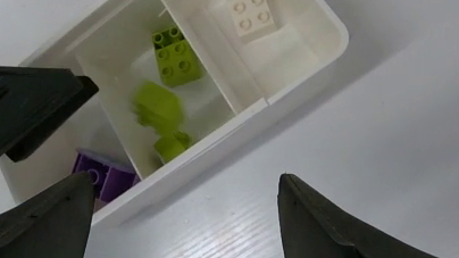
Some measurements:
Tell me the along-axis distance from the gripper's tips to the purple lego located at 114,179. I need it in cm. Leave out the unit. 12.4
left/right distance from the fingertips to the purple lego located at 114,179
I need it in cm. Leave out the unit. Positive means right. -6.7
